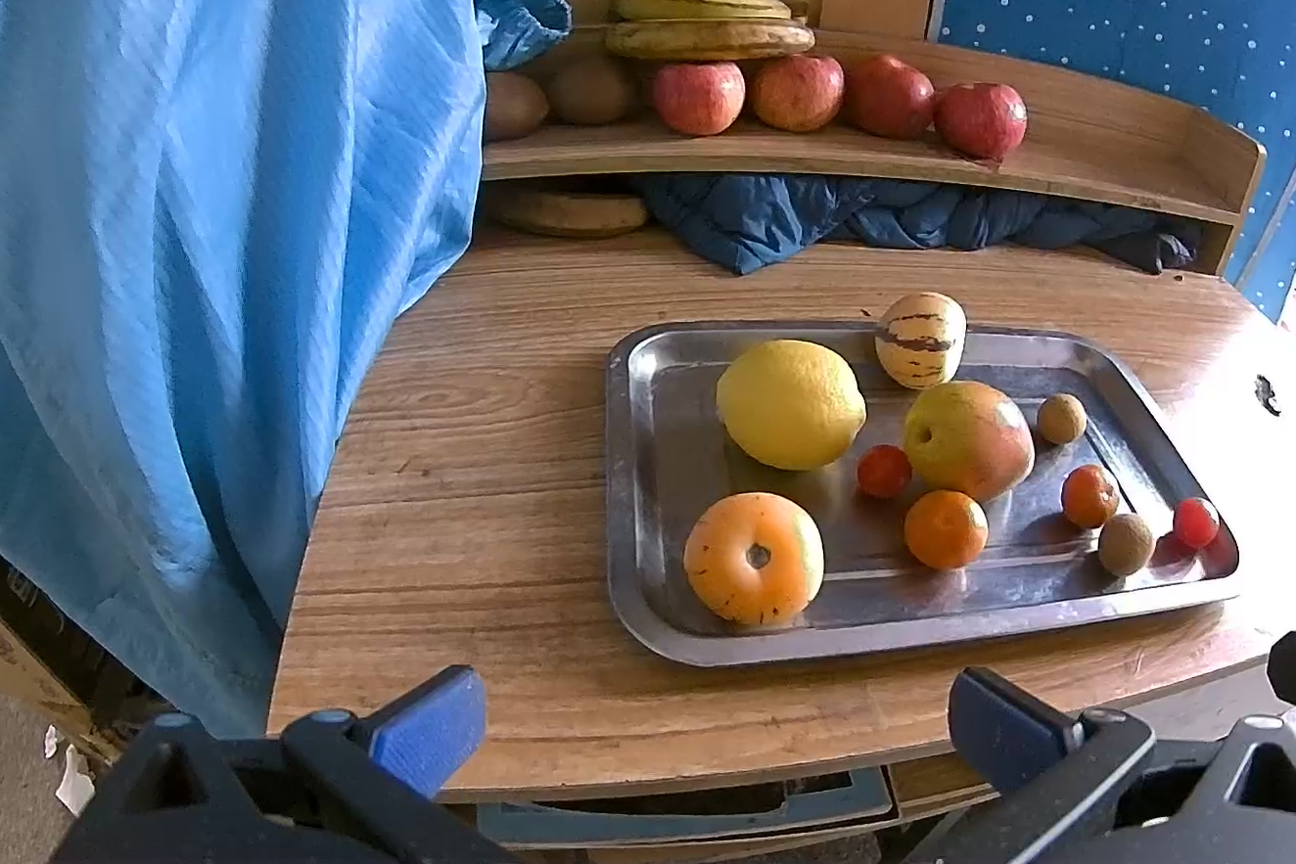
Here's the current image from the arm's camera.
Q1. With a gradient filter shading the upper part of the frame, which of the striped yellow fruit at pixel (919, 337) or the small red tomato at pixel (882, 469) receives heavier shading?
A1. The striped yellow fruit.

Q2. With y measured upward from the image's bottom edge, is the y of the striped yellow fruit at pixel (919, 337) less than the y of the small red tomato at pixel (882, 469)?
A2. No.

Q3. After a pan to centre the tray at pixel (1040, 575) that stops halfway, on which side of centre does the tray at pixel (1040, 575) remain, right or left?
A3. Right.

